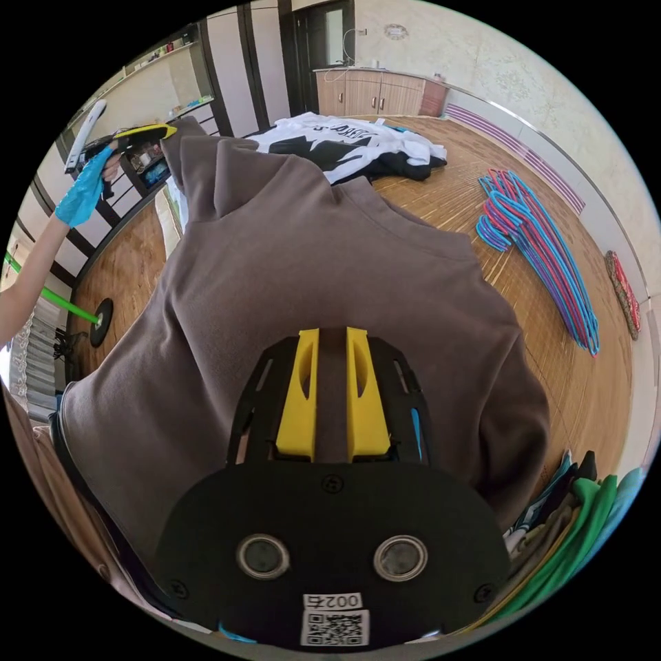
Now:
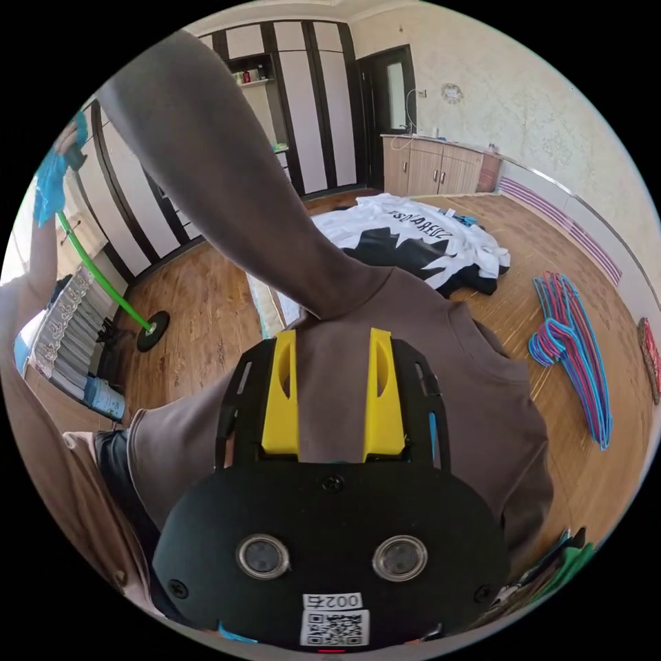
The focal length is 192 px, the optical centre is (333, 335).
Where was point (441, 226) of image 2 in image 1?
[366, 129]
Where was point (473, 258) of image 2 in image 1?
[398, 147]
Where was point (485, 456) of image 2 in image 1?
[435, 340]
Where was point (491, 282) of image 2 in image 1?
[423, 169]
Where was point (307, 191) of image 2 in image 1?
[236, 136]
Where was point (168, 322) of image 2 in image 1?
[112, 307]
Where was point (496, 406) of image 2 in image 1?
[439, 278]
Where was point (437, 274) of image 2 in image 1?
[353, 160]
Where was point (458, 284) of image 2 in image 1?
[383, 171]
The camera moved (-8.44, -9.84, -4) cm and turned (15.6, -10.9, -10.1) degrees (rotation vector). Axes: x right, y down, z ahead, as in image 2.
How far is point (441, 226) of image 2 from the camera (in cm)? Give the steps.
Match in image 1: (366, 129)
Lens distortion: too large to triangulate
Depth ≈ 52.0 cm
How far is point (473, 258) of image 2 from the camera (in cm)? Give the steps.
Match in image 1: (398, 147)
Lens distortion: too large to triangulate
Depth ≈ 38.8 cm
